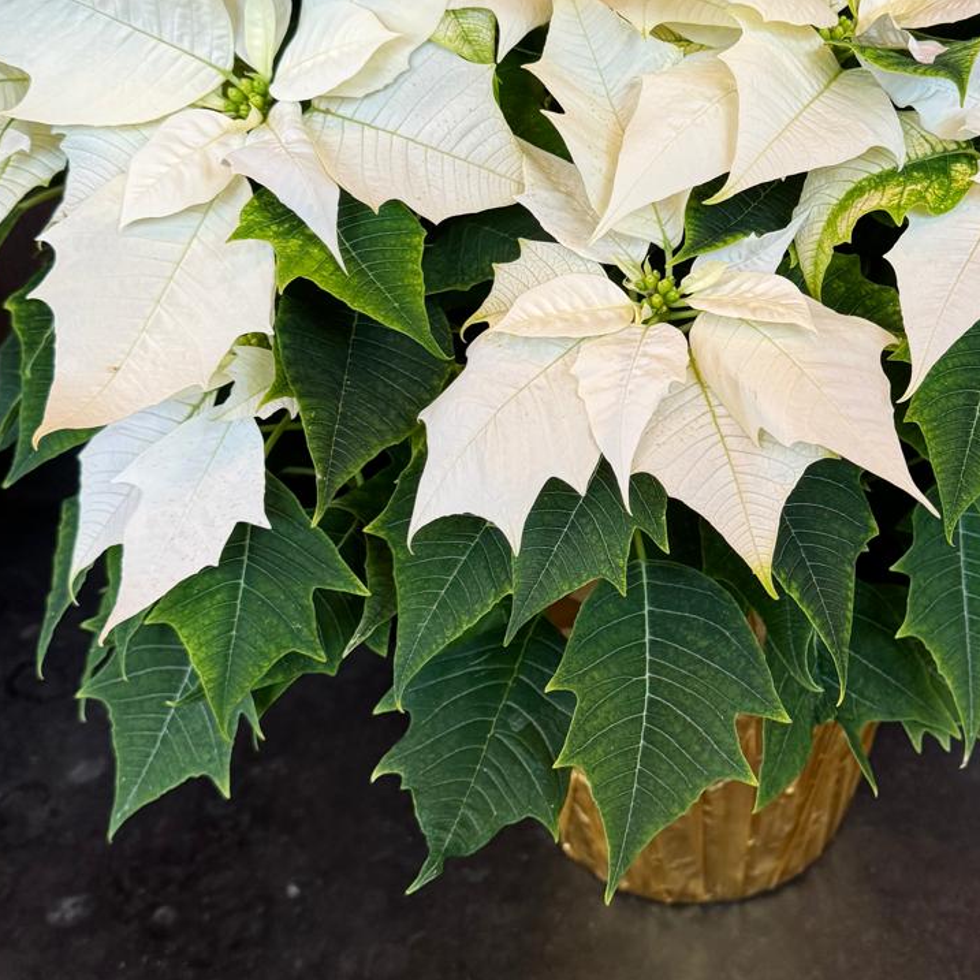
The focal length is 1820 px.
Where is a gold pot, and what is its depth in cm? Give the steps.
Position in the image: (729, 828)
Edge pixels: (574, 861), (854, 793)
Apparent size = √((854 − 574)² + (861 − 793)²) = 288 px
Physical size ≈ 13.2 cm
Distance = focal length × physical size ÷ apparent size = 1820 × 13.2 ÷ 288 = 83.4 cm
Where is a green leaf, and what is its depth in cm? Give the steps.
Position in the image: (658, 699)
Edge pixels: (608, 895), (684, 567)
Apparent size = √((684 − 608)² + (895 − 567)²) = 337 px
Physical size ≈ 11.8 cm
Distance = focal length × physical size ÷ apparent size = 1820 × 11.8 ÷ 337 = 63.7 cm
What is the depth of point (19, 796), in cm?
94.2
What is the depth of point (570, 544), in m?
0.592
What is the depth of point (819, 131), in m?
0.540
